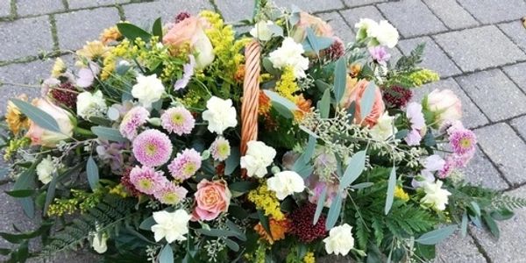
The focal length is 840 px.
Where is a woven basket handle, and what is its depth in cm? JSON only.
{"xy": [250, 95], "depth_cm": 114.9}
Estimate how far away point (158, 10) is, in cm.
181.5
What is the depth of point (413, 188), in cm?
132.8
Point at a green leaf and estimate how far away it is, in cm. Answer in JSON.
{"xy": [38, 116], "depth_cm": 116.2}
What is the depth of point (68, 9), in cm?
178.4
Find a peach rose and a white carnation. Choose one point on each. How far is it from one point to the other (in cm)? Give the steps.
Peach rose: at (193, 39), depth ≈ 122.9 cm
White carnation: at (290, 57), depth ≈ 121.4 cm
Offset across the image ≈ 14.5 cm
Depth offset = 122.9 - 121.4 = 1.5 cm
Straight-line distance = sqrt(offset across the image^2 + depth offset^2) = sqrt(14.5^2 + 1.5^2) = 14.6 cm
